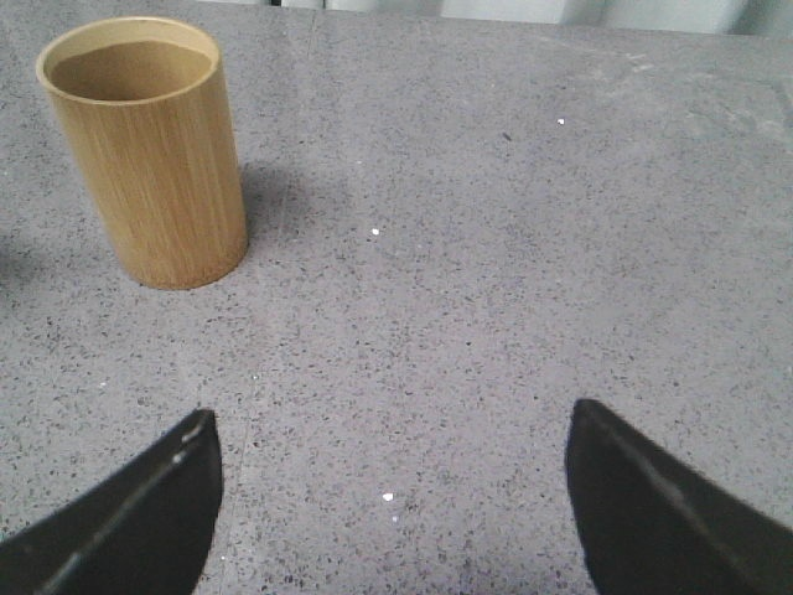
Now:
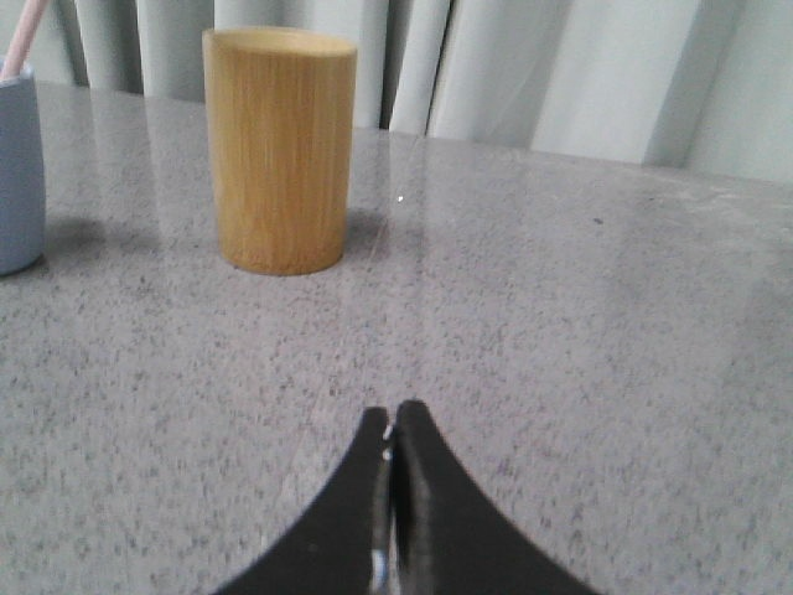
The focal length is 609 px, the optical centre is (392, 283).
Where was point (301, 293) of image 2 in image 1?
[213, 310]
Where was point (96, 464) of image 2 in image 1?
hidden
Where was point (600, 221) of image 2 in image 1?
[509, 136]
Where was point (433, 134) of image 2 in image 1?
[332, 6]
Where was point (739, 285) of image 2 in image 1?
[634, 214]
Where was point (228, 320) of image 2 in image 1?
[146, 365]
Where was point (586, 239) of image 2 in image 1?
[494, 169]
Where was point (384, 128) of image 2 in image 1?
[276, 5]
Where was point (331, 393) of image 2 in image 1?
[255, 444]
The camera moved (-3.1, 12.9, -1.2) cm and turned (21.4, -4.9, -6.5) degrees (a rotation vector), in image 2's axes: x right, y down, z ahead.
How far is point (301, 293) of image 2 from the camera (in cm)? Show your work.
Same point in image 1: (213, 310)
Lens distortion: small
Corrected for the turn = (213, 310) rotated by (-21.4, 4.9, 6.5) degrees = (241, 530)
Shift in y = 530 - 293 = 237 px
Pixels from centre = 530 - 283 = 247 px
Depth = (focal length * move down - pixels from centre * move ahead) / shift = (609 * 12.9 - 247 * (-1.2)) / 237 = (7856.1 - (-296.4)) / 237 = 8152.5 / 237 = 34.4 cm
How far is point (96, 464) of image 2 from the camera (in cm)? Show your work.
Same point in image 1: hidden, so can't triangulate
Depth ~ 22.4 cm
